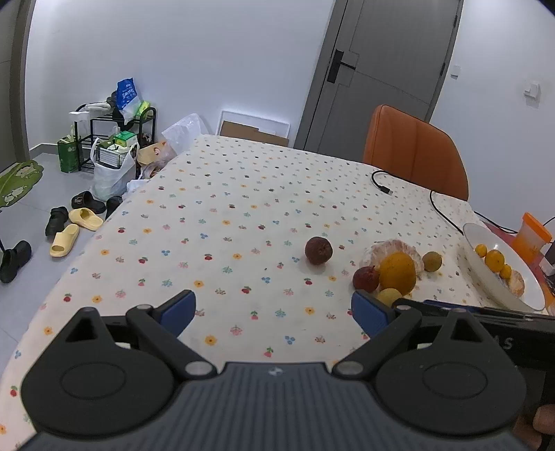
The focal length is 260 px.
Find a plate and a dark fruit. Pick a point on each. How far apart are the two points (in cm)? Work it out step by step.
Plate: at (485, 271), depth ≈ 24.7 cm
Dark fruit: at (318, 250), depth ≈ 23.0 cm
Difference in the image plane ≈ 23.4 cm
Depth difference = 24.7 - 23.0 = 1.7 cm
Straight-line distance = √(difference in the image plane² + depth difference²) = √(23.4² + 1.7²) = 23.5 cm
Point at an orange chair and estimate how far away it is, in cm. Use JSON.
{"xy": [412, 153], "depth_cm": 65.7}
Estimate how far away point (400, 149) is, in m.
0.619
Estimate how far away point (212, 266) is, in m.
0.207
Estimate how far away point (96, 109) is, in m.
1.277
